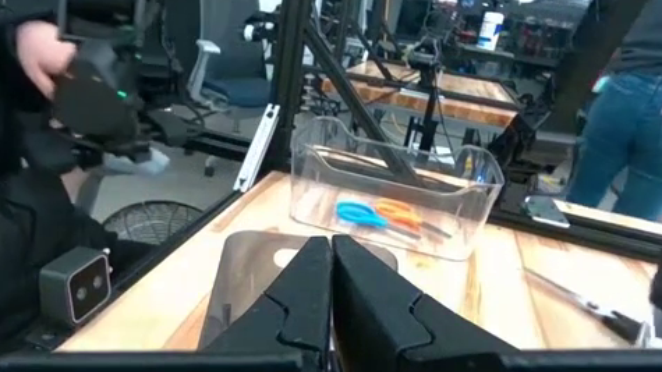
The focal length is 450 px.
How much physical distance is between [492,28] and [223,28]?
67.17 inches

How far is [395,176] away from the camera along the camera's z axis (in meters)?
0.610

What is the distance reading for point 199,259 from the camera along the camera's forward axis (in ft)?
1.516

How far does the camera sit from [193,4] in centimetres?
340.3

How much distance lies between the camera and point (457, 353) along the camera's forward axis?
5.8 centimetres

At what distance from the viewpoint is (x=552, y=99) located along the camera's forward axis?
59.5 cm

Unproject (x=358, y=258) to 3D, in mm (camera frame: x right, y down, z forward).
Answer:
(5, 14, 91)

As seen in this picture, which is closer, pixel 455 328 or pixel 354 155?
pixel 455 328

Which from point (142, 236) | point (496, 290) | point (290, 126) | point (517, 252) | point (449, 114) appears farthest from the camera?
point (449, 114)

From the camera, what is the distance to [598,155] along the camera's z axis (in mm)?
1429

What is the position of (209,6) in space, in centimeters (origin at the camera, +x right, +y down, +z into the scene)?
(-75.4, -111.4, 275.8)

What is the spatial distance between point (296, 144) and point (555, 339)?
0.344m

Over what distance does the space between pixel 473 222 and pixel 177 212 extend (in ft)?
2.779

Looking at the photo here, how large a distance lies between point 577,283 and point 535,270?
0.047 meters

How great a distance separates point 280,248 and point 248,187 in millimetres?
284

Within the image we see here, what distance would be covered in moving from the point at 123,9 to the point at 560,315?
1.636ft

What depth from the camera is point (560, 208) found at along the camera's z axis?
745 mm

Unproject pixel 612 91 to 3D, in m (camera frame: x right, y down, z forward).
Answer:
(0.803, -0.271, 1.354)

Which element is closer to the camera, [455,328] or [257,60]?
[455,328]

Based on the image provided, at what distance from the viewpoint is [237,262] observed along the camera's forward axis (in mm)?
367

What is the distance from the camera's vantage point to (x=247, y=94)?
2.708 meters

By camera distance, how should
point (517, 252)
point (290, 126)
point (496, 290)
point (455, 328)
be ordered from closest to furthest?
point (455, 328), point (496, 290), point (517, 252), point (290, 126)

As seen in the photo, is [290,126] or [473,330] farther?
[290,126]
